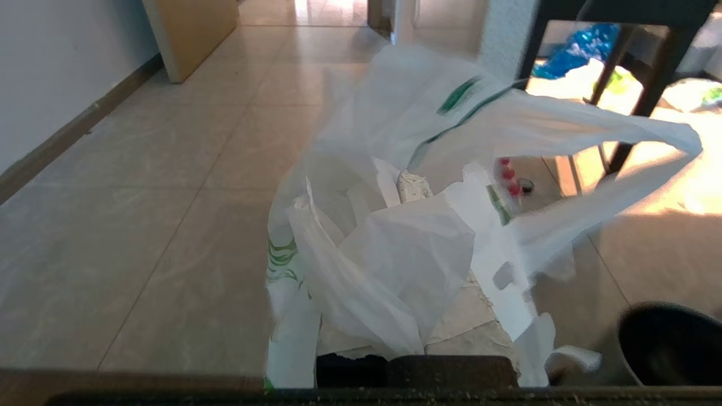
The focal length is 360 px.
How far is the point at (x=68, y=355) from me, looking through this camera, in centimetres? A rough figure will do. Leave out the unit.
79

Identify the one closer to the camera: the point at (x=212, y=353) or the point at (x=165, y=198).
point at (x=212, y=353)

What's the distance from my viewpoint to the point at (x=45, y=73), in centimetres? A rough figure will do. Leave out the unit.
131

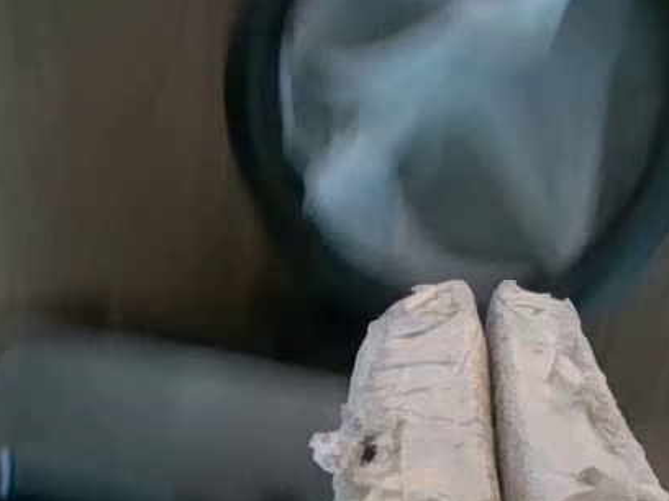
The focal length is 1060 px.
How far is the point at (x=533, y=10) from me, looking through this camera, in centimetres? A rough figure will do. Leave out the unit.
47

Identify the one closer to the camera: the point at (x=264, y=125) or the point at (x=256, y=387).
point at (x=264, y=125)

What's the distance from my viewpoint to the point at (x=36, y=118), in centimetres? A rough figure will do. Leave out the unit.
93

